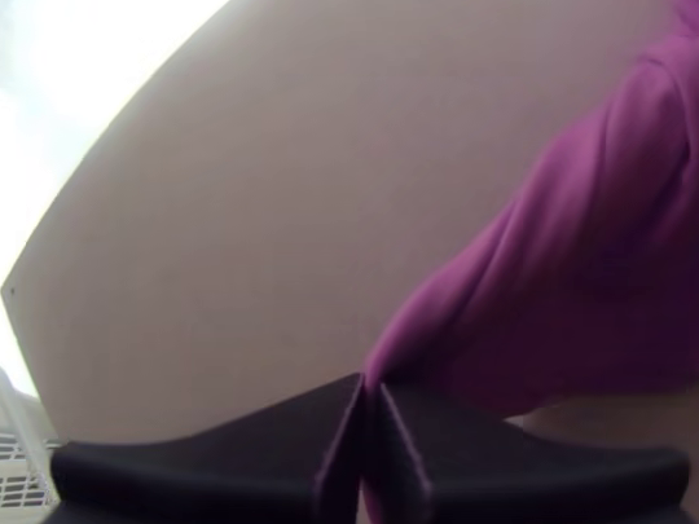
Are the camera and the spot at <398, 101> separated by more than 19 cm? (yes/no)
yes
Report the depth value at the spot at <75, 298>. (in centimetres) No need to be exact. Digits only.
33
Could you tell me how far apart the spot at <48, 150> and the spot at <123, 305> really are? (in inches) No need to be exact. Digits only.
12
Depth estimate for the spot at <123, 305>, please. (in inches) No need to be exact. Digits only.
12
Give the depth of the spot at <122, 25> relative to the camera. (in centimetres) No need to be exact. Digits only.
43
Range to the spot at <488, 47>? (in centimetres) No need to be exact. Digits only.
28
